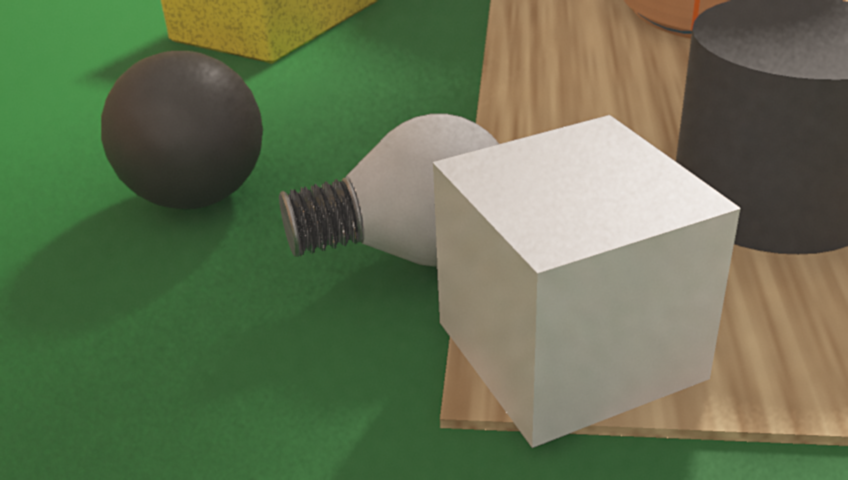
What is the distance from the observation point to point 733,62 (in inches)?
8.60

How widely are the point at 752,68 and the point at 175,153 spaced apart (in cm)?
14.6

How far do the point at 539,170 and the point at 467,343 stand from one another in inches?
1.70

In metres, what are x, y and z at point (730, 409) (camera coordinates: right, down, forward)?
(0.064, 0.035, 0.193)

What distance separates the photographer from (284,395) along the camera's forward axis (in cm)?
20.6

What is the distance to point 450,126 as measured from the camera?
0.222 meters

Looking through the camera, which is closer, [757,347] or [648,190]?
[648,190]

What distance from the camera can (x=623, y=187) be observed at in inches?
7.23

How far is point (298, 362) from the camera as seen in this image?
0.215 meters

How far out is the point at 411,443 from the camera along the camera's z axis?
0.193 m

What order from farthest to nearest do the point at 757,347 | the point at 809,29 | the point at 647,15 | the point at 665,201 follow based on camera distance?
the point at 647,15 → the point at 809,29 → the point at 757,347 → the point at 665,201

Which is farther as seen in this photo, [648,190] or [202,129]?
[202,129]

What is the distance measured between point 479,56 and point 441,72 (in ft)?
0.065

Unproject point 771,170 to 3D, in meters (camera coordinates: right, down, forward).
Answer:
(0.085, -0.017, 0.225)

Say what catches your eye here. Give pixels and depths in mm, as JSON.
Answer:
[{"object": "cube", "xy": [580, 273], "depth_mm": 167}]

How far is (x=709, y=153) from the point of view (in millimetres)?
235

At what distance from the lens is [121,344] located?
223mm

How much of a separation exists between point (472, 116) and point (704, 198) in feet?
0.471
